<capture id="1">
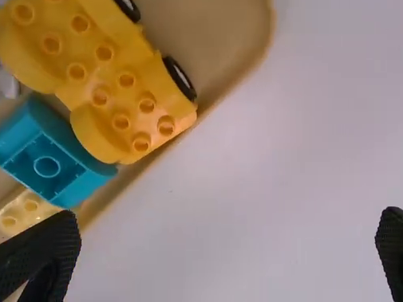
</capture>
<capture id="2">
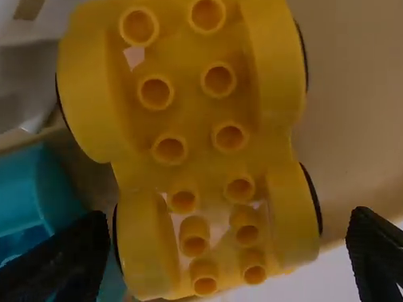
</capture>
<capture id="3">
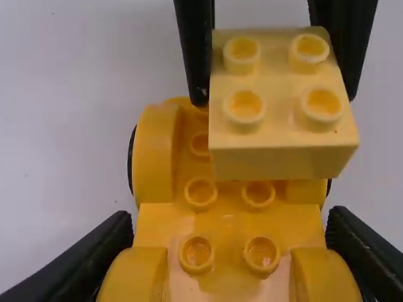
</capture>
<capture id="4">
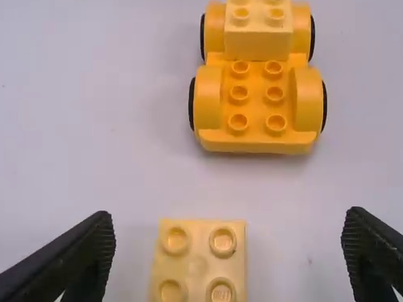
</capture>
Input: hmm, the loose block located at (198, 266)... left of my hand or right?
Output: Left.
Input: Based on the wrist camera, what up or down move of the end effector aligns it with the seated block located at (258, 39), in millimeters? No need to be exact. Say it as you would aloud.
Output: Up: forty millimetres.
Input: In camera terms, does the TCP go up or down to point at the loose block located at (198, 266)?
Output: Down.
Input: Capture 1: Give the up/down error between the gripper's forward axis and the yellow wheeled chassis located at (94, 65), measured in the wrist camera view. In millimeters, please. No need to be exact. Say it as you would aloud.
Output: Up: twenty-nine millimetres.
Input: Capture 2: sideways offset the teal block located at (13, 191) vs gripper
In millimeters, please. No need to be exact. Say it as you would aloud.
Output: Left: sixty-one millimetres.
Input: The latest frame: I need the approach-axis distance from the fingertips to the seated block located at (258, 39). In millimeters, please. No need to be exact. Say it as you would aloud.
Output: Seventy-seven millimetres.
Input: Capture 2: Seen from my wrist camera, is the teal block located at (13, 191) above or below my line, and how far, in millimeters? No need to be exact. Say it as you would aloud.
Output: Up: fifteen millimetres.
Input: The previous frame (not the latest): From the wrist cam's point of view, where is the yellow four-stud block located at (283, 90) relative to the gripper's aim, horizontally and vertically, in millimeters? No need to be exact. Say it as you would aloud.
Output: Right: thirteen millimetres and up: forty-five millimetres.
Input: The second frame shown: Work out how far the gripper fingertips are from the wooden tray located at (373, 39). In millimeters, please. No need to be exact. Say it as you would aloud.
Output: Seventy-seven millimetres.
